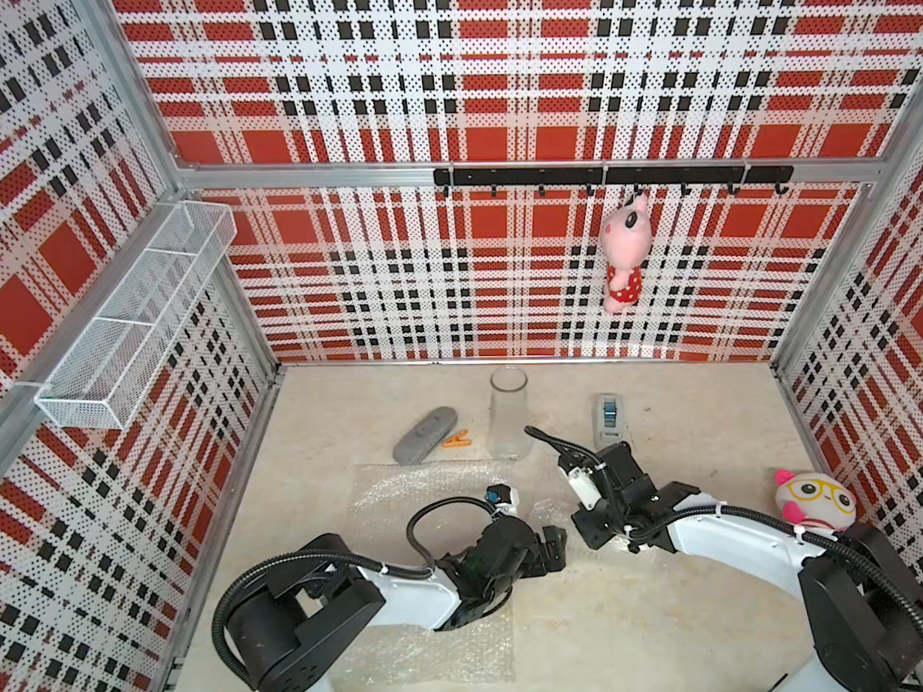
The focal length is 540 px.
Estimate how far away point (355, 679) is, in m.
0.81
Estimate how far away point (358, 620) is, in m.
0.47
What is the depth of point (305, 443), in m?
1.10
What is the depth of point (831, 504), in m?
0.92
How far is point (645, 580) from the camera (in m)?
0.91
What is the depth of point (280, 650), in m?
0.46
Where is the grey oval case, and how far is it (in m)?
(421, 440), 1.061 m
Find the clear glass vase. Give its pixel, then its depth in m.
(509, 414), 0.995 m
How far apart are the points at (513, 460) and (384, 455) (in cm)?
26.3
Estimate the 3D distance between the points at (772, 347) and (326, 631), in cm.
114.6
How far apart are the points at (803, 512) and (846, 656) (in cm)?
49.6
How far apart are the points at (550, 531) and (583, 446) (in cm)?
16.8
